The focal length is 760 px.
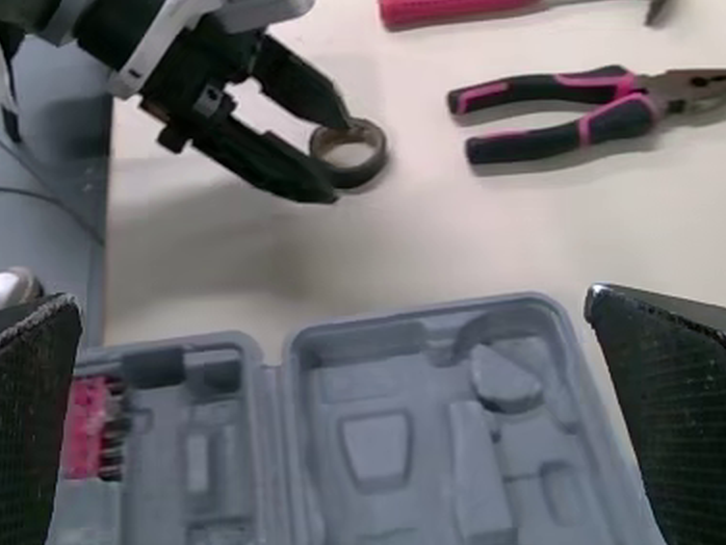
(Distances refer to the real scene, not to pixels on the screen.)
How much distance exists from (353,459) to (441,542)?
1.75 inches

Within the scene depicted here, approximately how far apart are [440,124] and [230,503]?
0.235 meters

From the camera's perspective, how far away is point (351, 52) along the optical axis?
1.518ft

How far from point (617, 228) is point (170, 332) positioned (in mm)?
216

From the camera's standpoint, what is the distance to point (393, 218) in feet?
1.257

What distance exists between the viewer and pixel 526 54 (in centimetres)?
45.4

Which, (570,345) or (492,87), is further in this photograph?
(492,87)

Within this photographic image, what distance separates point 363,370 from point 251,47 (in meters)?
0.145

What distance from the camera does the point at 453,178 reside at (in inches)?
15.68

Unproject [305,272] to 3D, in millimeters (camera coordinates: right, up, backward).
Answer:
(-29, 0, -365)

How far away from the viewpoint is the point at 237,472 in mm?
299

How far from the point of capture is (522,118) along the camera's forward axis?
0.422 metres

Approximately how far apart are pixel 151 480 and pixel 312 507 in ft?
0.222

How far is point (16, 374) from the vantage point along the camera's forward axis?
7.4 centimetres

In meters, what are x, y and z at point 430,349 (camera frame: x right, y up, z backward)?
(0.027, -0.032, -0.328)

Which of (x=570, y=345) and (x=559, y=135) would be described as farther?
(x=559, y=135)

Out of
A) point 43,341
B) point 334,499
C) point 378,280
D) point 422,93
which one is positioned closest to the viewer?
point 43,341

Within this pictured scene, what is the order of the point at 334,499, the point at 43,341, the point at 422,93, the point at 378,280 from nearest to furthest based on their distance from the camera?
1. the point at 43,341
2. the point at 334,499
3. the point at 378,280
4. the point at 422,93

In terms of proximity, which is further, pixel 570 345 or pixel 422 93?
pixel 422 93

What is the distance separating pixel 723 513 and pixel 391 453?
0.753ft

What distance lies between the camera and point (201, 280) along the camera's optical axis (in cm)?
36.5

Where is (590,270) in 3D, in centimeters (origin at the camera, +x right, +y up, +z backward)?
(10.2, 0.1, -35.9)

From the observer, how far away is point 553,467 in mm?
299
